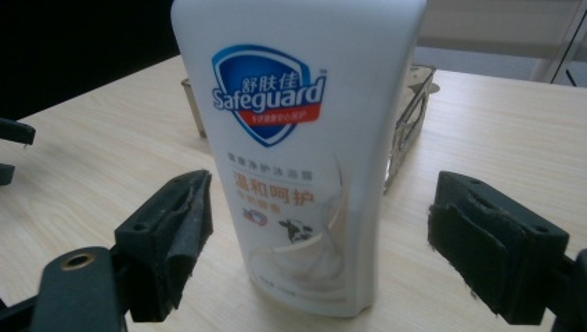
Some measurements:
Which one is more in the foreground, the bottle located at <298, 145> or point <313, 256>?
The bottle located at <298, 145>

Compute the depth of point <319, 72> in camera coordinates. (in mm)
Approx. 100mm

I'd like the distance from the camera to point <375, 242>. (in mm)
Approx. 163mm

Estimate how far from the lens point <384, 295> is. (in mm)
Approx. 214mm

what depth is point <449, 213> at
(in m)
Approx. 0.087m

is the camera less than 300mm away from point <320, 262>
Yes

